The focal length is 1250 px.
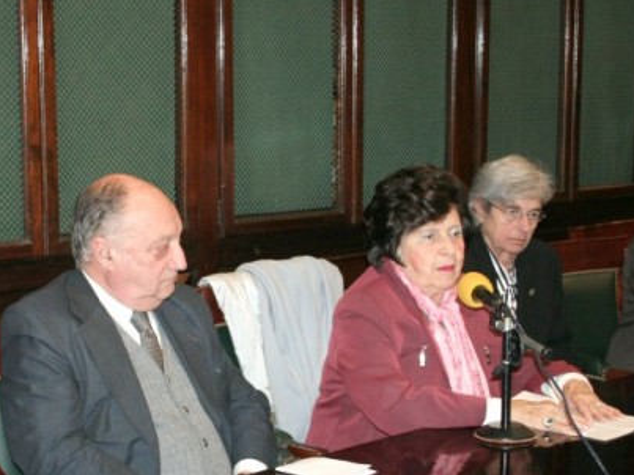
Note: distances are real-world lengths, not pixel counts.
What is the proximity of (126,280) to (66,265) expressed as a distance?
1.06 metres

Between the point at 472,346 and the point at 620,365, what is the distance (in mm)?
1219

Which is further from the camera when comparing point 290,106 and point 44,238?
point 290,106

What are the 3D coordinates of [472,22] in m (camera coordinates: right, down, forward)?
(0.65, -0.90, 5.28)

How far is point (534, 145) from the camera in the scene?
5645 millimetres

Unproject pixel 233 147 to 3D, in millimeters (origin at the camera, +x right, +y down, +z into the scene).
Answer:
(-294, -319, 4392)

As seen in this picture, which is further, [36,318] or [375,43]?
[375,43]

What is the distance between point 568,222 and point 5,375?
3.54 metres

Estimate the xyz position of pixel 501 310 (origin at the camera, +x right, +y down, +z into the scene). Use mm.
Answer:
(392, 156, 2683)

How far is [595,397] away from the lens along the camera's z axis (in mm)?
3076

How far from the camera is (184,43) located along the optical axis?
13.7 feet

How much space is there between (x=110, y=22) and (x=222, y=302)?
3.61ft

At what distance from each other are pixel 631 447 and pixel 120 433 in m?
1.13

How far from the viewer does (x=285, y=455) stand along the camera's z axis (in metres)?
3.22

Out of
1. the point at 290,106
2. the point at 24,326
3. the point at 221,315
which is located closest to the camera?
the point at 24,326

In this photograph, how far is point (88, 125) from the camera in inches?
155

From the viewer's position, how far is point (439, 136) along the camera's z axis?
523 centimetres

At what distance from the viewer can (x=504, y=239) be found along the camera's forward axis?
158 inches

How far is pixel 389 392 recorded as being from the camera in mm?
2982

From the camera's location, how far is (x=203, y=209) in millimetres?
4300

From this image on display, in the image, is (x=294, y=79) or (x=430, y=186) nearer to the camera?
(x=430, y=186)

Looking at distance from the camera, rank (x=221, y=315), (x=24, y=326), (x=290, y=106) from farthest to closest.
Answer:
(x=290, y=106)
(x=221, y=315)
(x=24, y=326)

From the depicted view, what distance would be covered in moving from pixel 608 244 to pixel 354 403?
1781 millimetres
